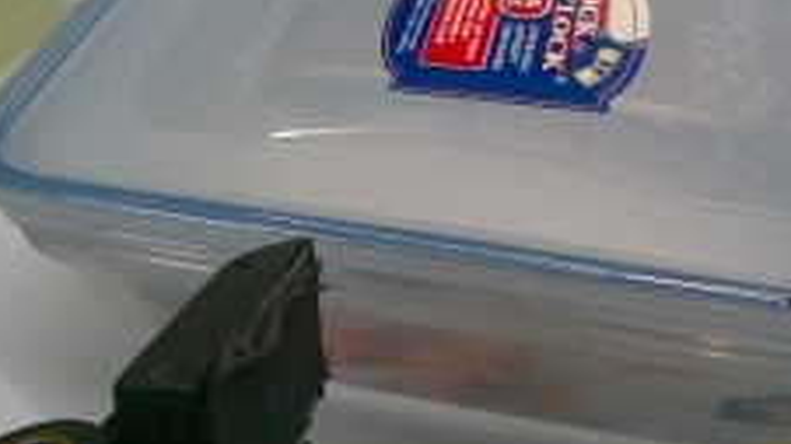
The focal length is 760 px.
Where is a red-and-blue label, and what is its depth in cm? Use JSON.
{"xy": [519, 26], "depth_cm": 15.9}
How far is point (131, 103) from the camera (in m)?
0.150
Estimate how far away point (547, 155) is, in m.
0.140
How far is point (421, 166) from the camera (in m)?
0.139
